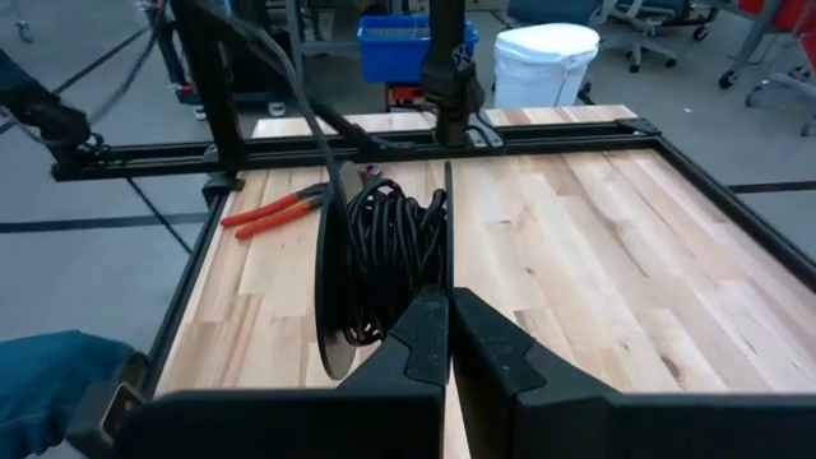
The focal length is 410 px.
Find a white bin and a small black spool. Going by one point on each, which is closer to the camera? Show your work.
White bin: at (545, 52), depth ≈ 163.9 cm
Small black spool: at (333, 293), depth ≈ 11.9 cm
Comparison: 11.9 < 163.9
Answer: small black spool
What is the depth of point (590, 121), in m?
0.798
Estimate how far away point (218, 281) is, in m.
0.489
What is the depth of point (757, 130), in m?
2.451
